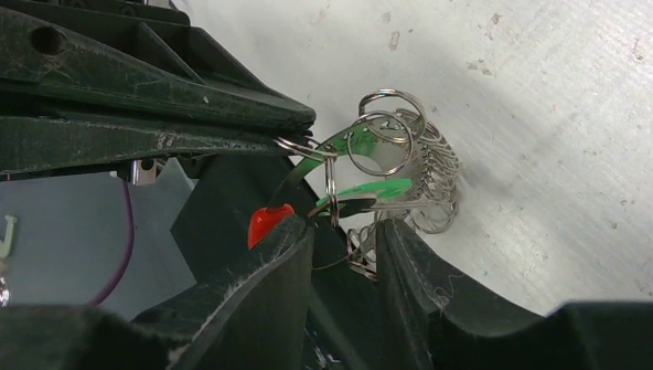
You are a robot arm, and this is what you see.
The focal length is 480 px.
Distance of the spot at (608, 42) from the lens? 20.7 cm
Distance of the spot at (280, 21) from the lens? 34.9 cm
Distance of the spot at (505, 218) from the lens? 23.5 cm
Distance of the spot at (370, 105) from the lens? 29.2 cm
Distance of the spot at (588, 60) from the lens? 21.2 cm
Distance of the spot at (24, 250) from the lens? 64.6 cm
